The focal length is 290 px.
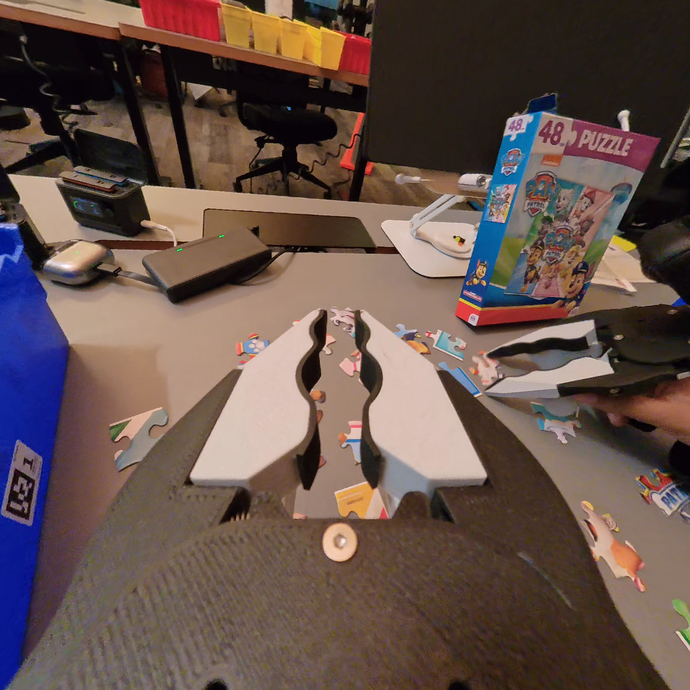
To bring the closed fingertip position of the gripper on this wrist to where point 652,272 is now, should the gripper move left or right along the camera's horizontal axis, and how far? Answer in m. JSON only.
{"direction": "right", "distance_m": 0.206}

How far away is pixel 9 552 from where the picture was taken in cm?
14.1

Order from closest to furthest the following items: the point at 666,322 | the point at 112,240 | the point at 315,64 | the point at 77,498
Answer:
the point at 77,498
the point at 666,322
the point at 112,240
the point at 315,64

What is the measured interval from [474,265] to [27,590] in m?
0.439

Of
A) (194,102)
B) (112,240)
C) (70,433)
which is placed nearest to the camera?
(70,433)

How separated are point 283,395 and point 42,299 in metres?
0.240

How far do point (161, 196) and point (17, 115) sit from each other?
108.48 inches

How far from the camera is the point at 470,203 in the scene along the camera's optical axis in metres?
2.232

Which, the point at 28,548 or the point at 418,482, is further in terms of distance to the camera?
the point at 28,548

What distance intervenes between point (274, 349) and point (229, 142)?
3208 millimetres

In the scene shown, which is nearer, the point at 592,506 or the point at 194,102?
the point at 592,506

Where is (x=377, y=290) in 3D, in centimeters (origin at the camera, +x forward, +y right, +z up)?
(39.2, 4.4, 7.4)

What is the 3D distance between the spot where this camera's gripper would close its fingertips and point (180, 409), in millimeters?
170

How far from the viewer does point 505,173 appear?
0.299 meters

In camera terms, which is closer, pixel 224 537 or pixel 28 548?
pixel 224 537

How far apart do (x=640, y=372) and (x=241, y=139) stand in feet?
10.918

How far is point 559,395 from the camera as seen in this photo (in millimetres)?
261

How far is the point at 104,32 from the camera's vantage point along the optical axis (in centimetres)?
98.8

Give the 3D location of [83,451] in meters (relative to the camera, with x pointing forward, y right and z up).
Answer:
(0.202, -0.182, -0.075)

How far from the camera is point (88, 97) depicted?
1342 mm

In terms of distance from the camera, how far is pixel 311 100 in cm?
137.1

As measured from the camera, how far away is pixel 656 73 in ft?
1.128

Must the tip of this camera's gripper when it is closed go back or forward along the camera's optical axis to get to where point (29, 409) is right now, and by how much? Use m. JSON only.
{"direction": "forward", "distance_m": 0.023}

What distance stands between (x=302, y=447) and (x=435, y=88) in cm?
35.9

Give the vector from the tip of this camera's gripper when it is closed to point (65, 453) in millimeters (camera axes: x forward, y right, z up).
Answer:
(47, -192, -89)

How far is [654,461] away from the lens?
0.292m

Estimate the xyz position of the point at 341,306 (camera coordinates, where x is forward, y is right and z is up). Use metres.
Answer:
(0.356, -0.004, 0.048)
